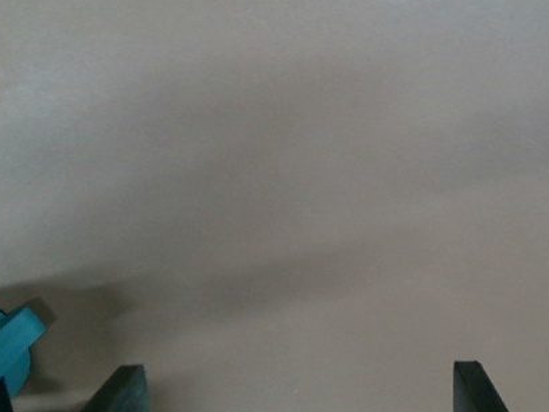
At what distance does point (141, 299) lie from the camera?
32.8cm

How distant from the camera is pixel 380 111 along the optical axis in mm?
274

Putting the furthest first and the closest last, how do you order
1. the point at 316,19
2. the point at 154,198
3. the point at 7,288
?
1. the point at 7,288
2. the point at 154,198
3. the point at 316,19

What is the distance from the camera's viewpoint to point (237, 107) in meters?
0.282

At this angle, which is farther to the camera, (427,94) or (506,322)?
(506,322)

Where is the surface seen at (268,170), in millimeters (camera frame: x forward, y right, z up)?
(292, -3, 20)

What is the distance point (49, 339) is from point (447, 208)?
0.255 meters

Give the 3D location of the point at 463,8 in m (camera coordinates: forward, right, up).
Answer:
(0.251, 0.096, 0.100)

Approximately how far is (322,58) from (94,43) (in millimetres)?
118

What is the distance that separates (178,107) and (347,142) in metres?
0.093

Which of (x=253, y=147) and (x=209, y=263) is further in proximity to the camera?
(x=209, y=263)

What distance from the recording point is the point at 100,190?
0.307 m

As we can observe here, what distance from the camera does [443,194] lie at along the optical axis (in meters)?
0.287

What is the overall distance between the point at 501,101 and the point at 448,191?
5.7cm

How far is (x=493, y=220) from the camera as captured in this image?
0.289m

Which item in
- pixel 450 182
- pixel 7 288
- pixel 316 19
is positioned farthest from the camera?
pixel 7 288

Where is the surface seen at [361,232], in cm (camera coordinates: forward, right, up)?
(30.0, 5.1, -1.5)

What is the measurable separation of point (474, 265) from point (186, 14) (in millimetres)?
213

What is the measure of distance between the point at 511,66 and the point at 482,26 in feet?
0.088

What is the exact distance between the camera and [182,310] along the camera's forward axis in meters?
0.329

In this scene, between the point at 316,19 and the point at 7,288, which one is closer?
the point at 316,19

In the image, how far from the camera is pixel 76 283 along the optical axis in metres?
0.328

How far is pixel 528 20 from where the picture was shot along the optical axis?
0.819ft
